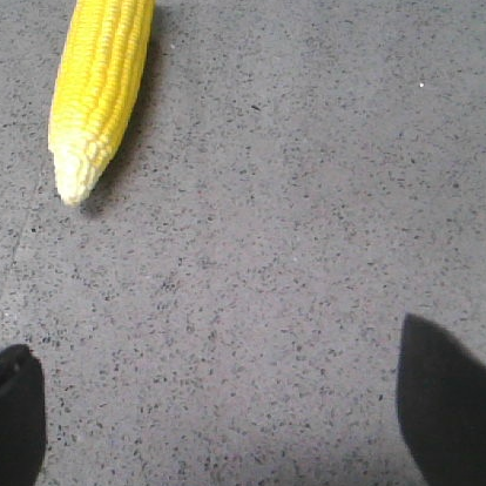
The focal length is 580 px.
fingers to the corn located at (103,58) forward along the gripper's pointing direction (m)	0.242
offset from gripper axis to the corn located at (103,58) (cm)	left 6.7, up 4.3
